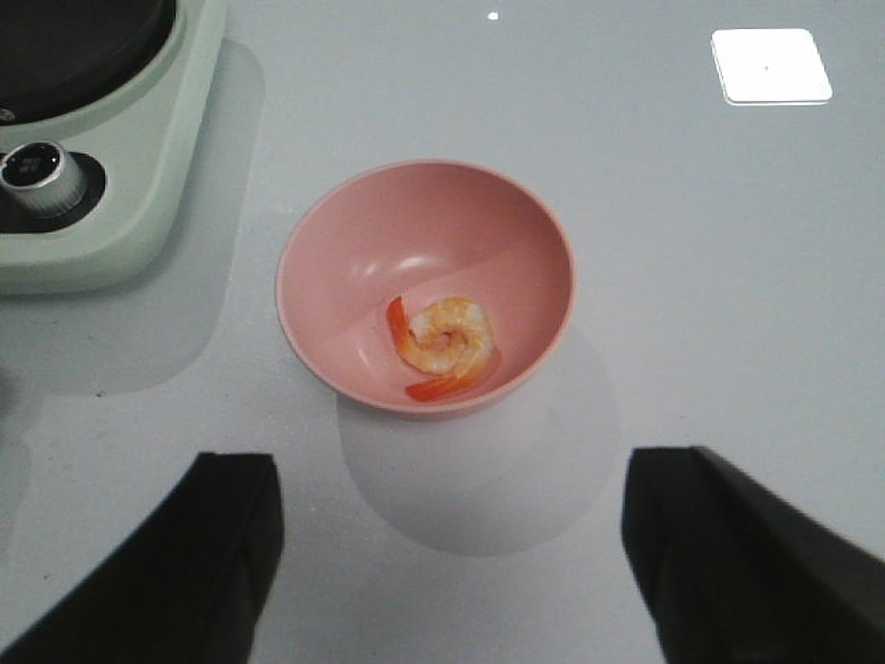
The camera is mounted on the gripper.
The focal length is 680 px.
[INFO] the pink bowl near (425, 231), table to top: 5.8 cm
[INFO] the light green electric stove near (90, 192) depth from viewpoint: 33.6 cm
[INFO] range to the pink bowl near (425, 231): 35.9 cm
